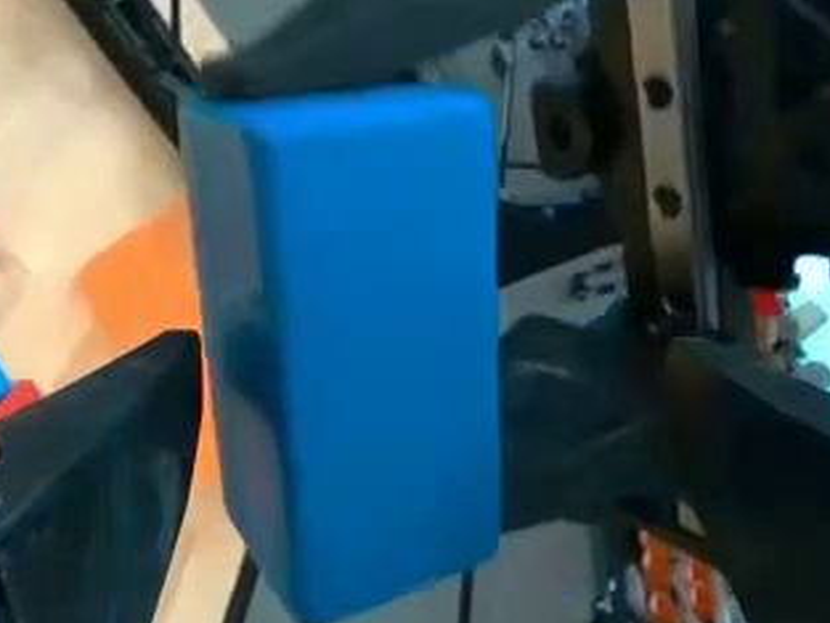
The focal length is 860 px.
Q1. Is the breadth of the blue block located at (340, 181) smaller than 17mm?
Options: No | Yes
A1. No

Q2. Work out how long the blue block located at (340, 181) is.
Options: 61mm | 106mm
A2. 61mm

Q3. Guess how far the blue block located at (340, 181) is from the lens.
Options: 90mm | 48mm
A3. 90mm

